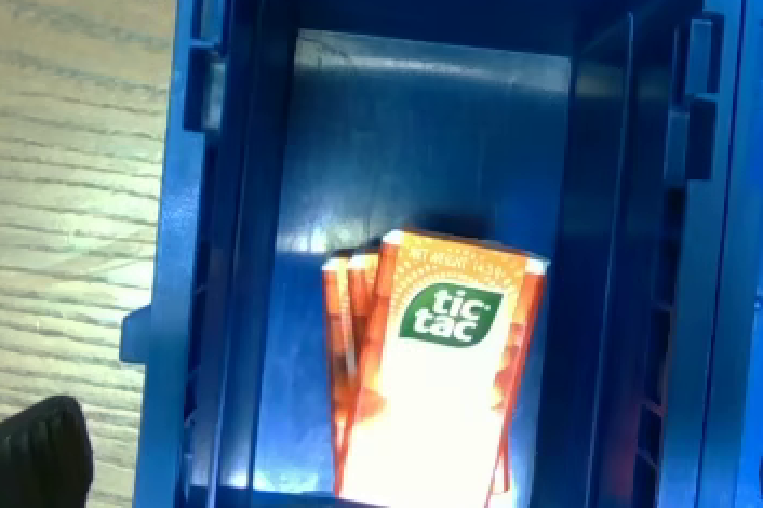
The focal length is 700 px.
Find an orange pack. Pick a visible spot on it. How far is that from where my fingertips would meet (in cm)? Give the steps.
Where the fingertips would meet: pixel (412, 449), depth ≈ 9.6 cm
Orange pack: pixel (457, 288), depth ≈ 15.1 cm
Forward = object depth − fingertip depth = 15.1 − 9.6 = 5.5 cm
Right of the fingertips ≈ 1.0 cm
Down from the fingertips ≈ -1.5 cm
Total distance = √(forward² + right² + down²) = √(5.5² + 1.0² + (-1.5)²) = 5.8 cm
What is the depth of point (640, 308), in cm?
14.1
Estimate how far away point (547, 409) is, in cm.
19.2
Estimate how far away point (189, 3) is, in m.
0.12
